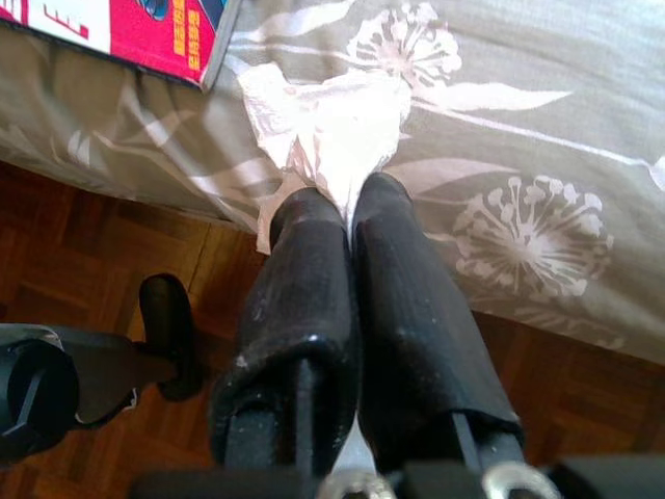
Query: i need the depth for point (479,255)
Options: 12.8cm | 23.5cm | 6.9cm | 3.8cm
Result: 23.5cm
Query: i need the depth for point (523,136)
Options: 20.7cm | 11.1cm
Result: 20.7cm
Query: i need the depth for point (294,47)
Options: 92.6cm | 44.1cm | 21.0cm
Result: 21.0cm
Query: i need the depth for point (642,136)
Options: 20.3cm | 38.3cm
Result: 20.3cm
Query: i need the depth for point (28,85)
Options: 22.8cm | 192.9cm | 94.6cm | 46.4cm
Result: 22.8cm
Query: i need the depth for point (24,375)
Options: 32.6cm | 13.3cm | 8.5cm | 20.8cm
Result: 32.6cm
